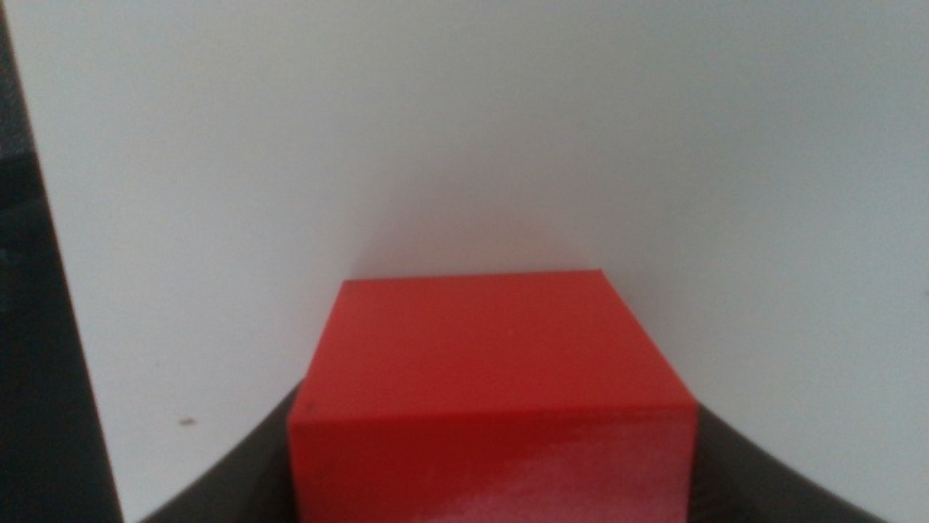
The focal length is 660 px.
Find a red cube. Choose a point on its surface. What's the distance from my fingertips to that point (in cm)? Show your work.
Where the fingertips would meet: pixel (485, 432), depth ~ 11.9 cm
Red cube: pixel (495, 407), depth ~ 8.5 cm
Forward = object depth - fingertip depth = 8.5 - 11.9 = -3.4 cm
Right of the fingertips ~ 0.0 cm
Down from the fingertips ~ -1.2 cm
Total distance = sqrt(forward**2 + right**2 + down**2) = sqrt((-3.4)**2 + 0.0**2 + (-1.2)**2) = 3.6 cm
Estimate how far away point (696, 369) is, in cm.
13.9
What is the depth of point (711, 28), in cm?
12.1
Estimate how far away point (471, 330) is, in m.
0.108
